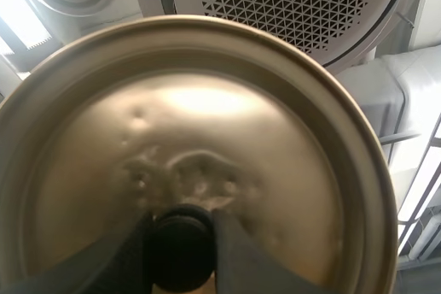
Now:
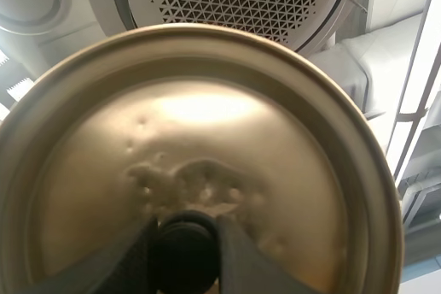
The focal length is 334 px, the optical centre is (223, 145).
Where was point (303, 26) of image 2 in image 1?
[344, 36]
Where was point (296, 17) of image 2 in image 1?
[339, 25]
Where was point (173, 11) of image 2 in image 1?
[215, 6]
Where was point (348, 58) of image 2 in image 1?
[386, 75]
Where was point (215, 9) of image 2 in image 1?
[257, 9]
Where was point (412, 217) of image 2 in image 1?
[432, 248]
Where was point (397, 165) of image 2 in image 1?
[424, 191]
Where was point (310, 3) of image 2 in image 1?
[355, 13]
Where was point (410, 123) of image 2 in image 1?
out of view
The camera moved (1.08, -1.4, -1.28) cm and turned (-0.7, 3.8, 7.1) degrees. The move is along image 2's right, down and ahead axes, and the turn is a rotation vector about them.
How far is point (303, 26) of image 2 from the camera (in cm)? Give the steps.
Match in image 1: (344, 36)
Lens distortion: small
With the camera's turn undone = (344, 36) rotated by (0.7, -3.8, -7.1) degrees = (306, 21)
Disparity in y = 21 − 26 = -5 px, too small to triangulate
Depth by eye ≈ 116.0 cm
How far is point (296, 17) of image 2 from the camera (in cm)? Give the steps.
Match in image 1: (339, 25)
Lens distortion: small
With the camera's turn undone = (339, 25) rotated by (0.7, -3.8, -7.1) degrees = (300, 11)
Disparity in y = 11 − 17 = -6 px, too small to triangulate
Depth by eye ≈ 111.9 cm
